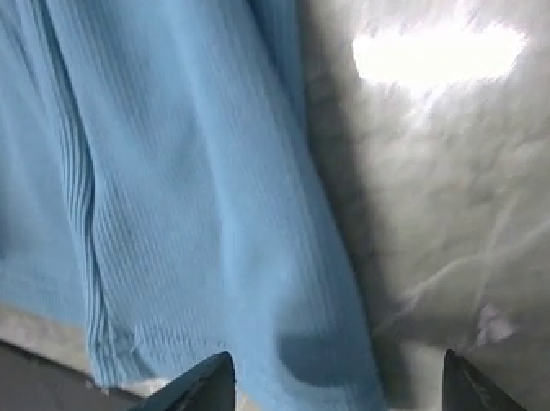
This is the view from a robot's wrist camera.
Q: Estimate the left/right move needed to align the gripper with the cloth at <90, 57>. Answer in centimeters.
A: About 5.5cm left.
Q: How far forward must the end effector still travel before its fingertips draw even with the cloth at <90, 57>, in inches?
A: Roughly 1.9in.
